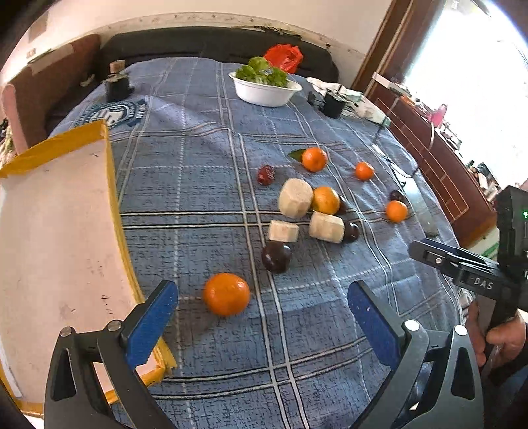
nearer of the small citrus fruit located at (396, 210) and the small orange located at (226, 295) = small orange
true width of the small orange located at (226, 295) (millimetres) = 36
